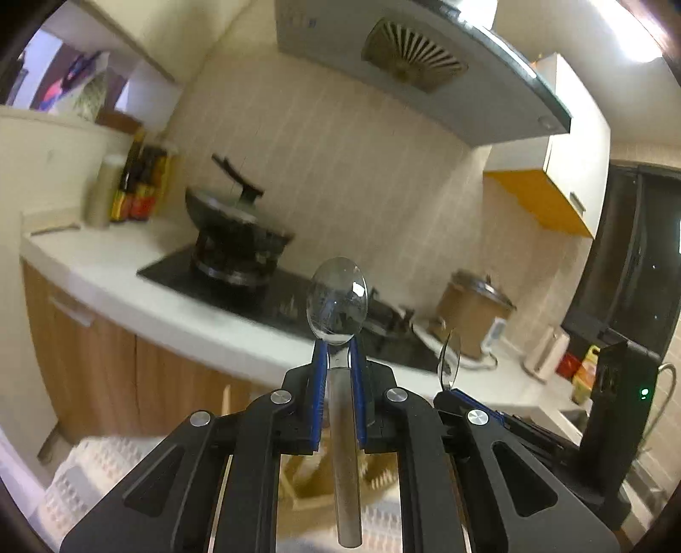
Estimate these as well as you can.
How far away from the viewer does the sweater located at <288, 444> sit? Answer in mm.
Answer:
Can't see any sweater
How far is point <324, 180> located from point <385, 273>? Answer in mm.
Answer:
421
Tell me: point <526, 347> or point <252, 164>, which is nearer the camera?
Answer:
point <252, 164>
